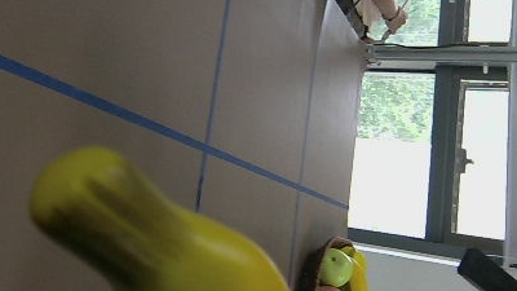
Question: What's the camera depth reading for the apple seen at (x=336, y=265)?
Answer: 113.4 centimeters

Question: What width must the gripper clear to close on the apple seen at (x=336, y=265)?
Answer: 6.3 centimeters

